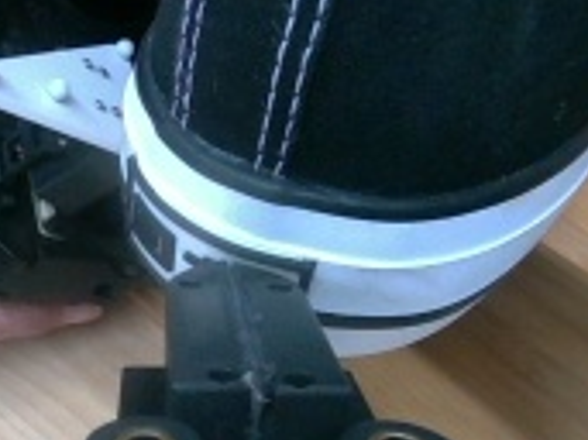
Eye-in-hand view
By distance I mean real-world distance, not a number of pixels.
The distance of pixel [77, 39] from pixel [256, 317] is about 24.5 cm.
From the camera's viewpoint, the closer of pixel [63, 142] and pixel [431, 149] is pixel [431, 149].
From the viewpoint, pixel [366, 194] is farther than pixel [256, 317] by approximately 2.9 cm.
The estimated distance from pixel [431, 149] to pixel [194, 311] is 5.8 cm.
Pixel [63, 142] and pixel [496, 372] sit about 22.3 cm from each other.
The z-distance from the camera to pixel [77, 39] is 31.2 cm.
